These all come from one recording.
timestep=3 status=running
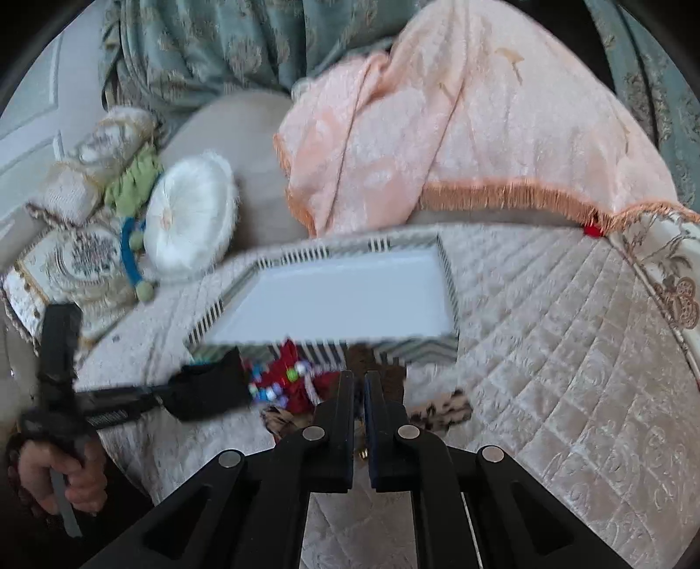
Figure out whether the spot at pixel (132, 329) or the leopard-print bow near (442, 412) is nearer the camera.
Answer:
leopard-print bow near (442, 412)
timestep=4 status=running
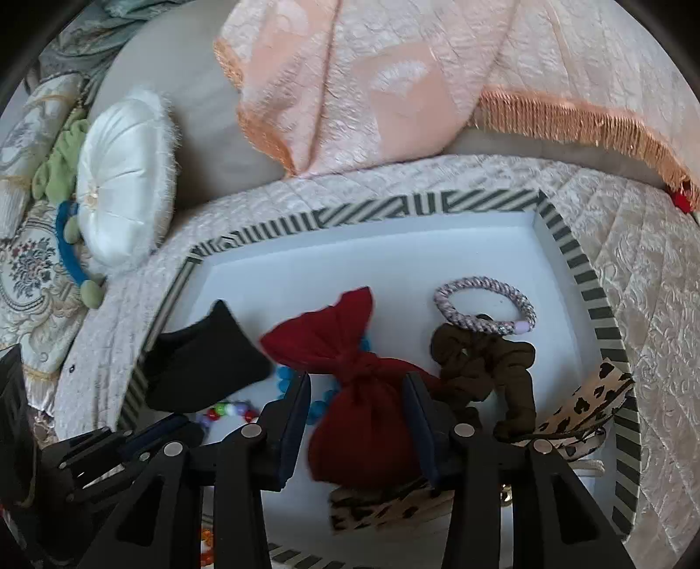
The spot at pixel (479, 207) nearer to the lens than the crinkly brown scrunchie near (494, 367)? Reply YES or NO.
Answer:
NO.
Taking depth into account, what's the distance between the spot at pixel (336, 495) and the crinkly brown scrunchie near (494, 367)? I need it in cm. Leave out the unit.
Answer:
9.0
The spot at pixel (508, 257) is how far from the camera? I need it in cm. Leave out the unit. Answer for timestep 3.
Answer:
35.1
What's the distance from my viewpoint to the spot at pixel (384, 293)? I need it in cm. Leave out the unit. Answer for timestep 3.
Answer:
34.4
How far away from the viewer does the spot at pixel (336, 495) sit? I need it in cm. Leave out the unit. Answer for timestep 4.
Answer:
9.4
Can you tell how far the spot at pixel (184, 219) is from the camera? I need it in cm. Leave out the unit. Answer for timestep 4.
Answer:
42.2
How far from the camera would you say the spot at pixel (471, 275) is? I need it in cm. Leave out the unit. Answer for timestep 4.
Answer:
16.7
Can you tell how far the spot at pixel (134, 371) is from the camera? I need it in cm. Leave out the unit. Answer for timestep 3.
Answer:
33.5
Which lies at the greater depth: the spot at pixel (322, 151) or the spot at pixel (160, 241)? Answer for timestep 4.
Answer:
spot at pixel (160, 241)
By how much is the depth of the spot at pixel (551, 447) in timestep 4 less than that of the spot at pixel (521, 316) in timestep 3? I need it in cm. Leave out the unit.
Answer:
19.1
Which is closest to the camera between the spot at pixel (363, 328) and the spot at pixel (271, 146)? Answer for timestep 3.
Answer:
spot at pixel (363, 328)
